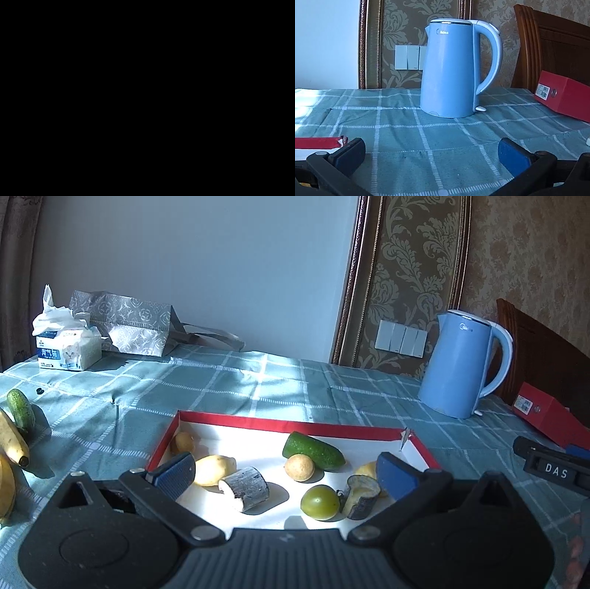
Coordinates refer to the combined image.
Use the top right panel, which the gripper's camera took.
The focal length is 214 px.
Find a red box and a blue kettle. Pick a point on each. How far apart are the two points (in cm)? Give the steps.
Red box: pixel (582, 100), depth ≈ 46.7 cm
Blue kettle: pixel (453, 68), depth ≈ 49.0 cm
Offset across the image ≈ 36.2 cm
Depth offset = 49.0 - 46.7 = 2.3 cm
Total distance = sqrt(offset across the image^2 + depth offset^2) = sqrt(36.2^2 + 2.3^2) = 36.3 cm
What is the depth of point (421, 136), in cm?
40.5
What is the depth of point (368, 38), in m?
0.710
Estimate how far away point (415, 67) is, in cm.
78.1
